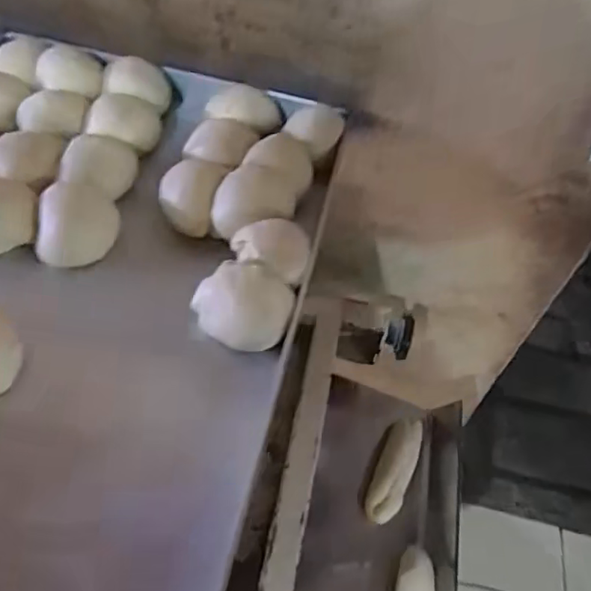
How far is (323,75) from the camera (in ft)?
2.209

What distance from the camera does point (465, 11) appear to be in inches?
23.27

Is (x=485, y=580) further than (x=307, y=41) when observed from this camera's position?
Yes

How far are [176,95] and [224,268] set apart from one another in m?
0.314

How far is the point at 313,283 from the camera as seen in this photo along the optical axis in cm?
88.4

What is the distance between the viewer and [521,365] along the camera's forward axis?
194.1 centimetres

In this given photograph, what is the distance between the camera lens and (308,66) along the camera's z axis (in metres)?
0.667

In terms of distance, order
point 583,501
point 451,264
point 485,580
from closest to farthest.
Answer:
point 451,264
point 485,580
point 583,501

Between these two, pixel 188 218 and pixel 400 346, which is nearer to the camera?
pixel 188 218

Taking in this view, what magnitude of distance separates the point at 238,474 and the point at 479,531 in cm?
109.0

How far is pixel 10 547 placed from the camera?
0.401 m

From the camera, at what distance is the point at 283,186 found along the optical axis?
0.591 meters

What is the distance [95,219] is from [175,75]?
0.796 ft

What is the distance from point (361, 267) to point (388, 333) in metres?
0.110

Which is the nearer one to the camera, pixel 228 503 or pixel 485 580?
pixel 228 503

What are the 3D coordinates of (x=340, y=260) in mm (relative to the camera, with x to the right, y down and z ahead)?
(65, -51, 844)

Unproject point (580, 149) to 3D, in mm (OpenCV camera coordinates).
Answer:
(327, -168, 662)

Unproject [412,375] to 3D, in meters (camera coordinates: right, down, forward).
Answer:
(0.220, 0.151, 1.081)

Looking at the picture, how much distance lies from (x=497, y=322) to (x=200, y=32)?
61.7cm

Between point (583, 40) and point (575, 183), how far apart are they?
0.177 m

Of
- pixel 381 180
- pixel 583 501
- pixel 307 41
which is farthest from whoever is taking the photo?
pixel 583 501

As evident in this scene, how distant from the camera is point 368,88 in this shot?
0.675 m

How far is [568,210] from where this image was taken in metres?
0.736
